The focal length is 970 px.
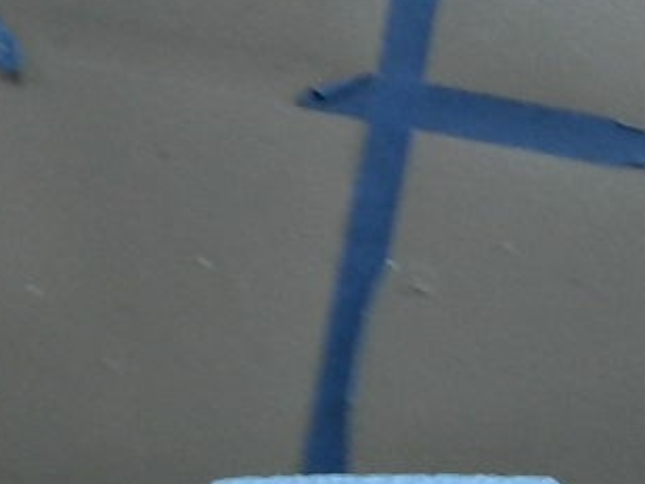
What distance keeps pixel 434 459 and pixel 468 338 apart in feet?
0.082

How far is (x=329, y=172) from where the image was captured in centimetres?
19.8

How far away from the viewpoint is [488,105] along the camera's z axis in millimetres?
199

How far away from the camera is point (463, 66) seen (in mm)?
200

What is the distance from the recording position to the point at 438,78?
0.654 feet

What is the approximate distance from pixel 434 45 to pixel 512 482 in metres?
0.088

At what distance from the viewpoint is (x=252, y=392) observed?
0.640ft

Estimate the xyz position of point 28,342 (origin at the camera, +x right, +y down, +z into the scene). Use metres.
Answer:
(-0.060, 0.020, 0.197)

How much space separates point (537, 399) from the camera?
194 mm

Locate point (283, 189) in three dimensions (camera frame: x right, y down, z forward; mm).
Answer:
(-8, -11, 198)

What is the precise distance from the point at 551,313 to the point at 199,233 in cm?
7.3

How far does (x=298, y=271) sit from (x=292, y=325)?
11 millimetres

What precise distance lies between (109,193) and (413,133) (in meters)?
0.064

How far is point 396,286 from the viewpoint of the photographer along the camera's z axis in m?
0.196

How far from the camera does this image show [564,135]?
0.198 m

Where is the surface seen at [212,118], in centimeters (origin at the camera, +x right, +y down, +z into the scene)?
(-2.3, -2.6, 20.0)

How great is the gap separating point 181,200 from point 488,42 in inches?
2.80

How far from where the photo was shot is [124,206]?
0.198m
